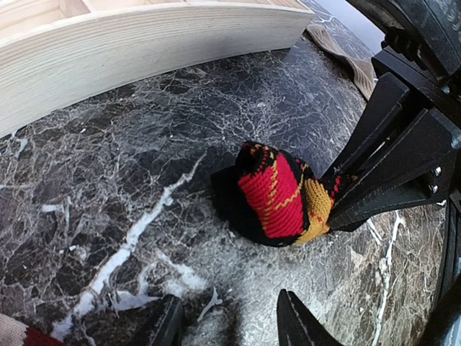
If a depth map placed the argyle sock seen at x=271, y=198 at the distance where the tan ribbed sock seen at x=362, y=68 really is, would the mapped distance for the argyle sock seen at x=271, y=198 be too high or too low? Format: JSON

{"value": "too high"}

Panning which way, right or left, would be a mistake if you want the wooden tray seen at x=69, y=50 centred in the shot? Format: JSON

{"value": "right"}

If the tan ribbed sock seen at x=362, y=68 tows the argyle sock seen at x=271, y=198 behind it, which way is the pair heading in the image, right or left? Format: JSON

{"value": "right"}

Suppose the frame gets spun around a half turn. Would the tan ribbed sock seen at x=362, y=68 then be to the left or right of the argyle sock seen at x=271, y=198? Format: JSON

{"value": "left"}

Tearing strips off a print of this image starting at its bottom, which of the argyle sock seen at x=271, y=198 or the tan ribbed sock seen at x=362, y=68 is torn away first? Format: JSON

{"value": "the argyle sock"}

